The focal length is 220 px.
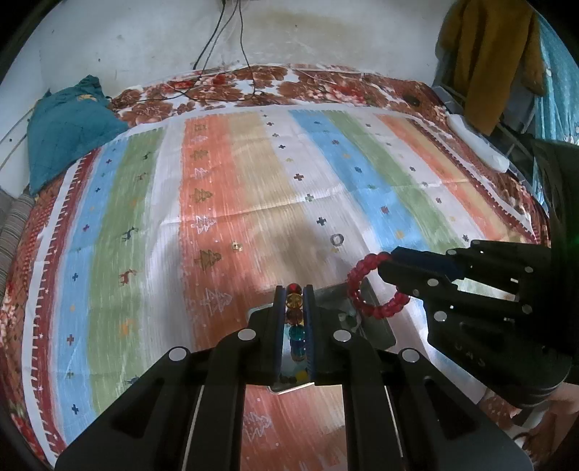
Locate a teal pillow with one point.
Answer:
(69, 127)

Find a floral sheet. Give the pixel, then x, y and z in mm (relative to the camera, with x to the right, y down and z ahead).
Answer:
(253, 87), at (-148, -568, 685)

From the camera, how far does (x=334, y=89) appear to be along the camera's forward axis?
76.0 centimetres

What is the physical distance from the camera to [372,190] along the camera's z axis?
0.438m

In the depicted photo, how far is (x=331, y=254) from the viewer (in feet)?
1.112

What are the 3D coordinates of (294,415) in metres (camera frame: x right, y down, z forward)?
(0.002, 0.204, 0.199)

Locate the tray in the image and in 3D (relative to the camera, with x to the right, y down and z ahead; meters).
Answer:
(376, 326), at (0.097, 0.101, 0.232)

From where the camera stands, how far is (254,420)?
189 millimetres

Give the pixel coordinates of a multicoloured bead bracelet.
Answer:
(295, 312)

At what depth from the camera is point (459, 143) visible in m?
0.746

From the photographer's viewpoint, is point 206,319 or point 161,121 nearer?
point 206,319

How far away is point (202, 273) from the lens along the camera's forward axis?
29.2cm

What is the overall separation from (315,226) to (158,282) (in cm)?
26.2

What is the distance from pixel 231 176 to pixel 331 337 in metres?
0.399

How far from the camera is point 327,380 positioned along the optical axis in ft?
0.214

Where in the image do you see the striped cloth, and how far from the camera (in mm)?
[253,181], 414 mm

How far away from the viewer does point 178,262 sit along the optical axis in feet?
0.970

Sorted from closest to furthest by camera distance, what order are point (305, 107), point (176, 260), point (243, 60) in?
1. point (176, 260)
2. point (305, 107)
3. point (243, 60)

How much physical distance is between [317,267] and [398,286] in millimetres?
193

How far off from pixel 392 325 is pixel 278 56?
41.31 inches

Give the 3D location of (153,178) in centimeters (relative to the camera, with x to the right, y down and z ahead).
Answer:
(-29.6, -12.9, 39.2)

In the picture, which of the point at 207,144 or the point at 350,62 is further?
the point at 350,62

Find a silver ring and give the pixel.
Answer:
(337, 239)
